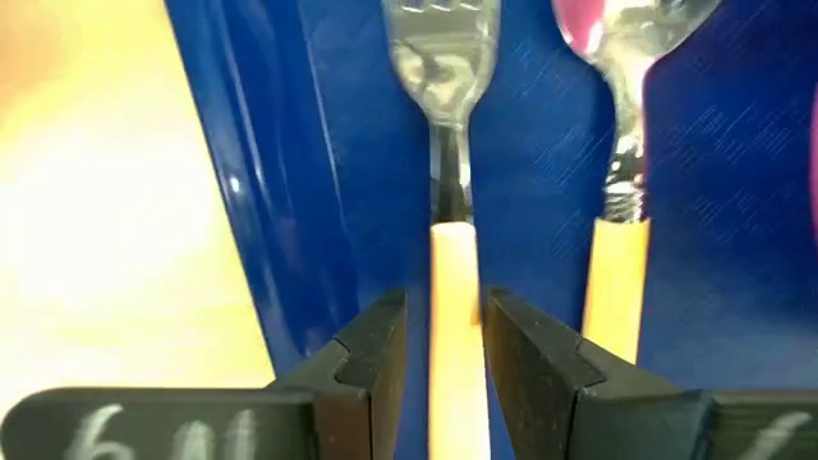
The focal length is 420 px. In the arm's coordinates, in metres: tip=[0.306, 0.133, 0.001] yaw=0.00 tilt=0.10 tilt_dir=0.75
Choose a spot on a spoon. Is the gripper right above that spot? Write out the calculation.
Spoon: pixel (619, 192)
Spot straight below the gripper: (450, 306)
Gap right in the picture ≈ 0.043 m
Gap up in the picture ≈ 0.030 m
Picture right, in the arm's axes = (cos(yaw), sin(yaw)) = (cos(0.00), sin(0.00)) = (1.000, 0.000)
Picture up, in the arm's axes = (-sin(yaw), cos(yaw)) = (0.000, 1.000)
Move = gap right · picture right + gap up · picture up = 0.043 · (1.000, 0.000) + 0.030 · (0.000, 1.000) = (0.043, 0.030) m
New position = tip + move = (0.306, 0.133) + (0.043, 0.030) = (0.349, 0.163) m
Length of the move = √(0.043² + 0.030²) = 0.052 m
Lined up (within 0.02 m)? 0.052 ≥ 0.02, so no
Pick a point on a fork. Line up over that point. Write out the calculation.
Fork: pixel (446, 192)
Spot straight below the gripper: (450, 306)
Gap right in the picture ≈ -0.001 m
Gap up in the picture ≈ 0.030 m
Picture right, in the arm's axes = (cos(yaw), sin(yaw)) = (cos(0.00), sin(0.00)) = (1.000, 0.000)
Picture up, in the arm's axes = (-sin(yaw), cos(yaw)) = (0.000, 1.000)
Move = gap right · picture right + gap up · picture up = -0.001 · (1.000, 0.000) + 0.030 · (0.000, 1.000) = (-0.001, 0.030) m
New position = tip + move = (0.306, 0.133) + (-0.001, 0.030) = (0.305, 0.163) m
Length of the move = √((-0.001)² + 0.030²) = 0.030 m
Lined up to begin with (within 0.02 m)? 0.030 ≥ 0.02, so no
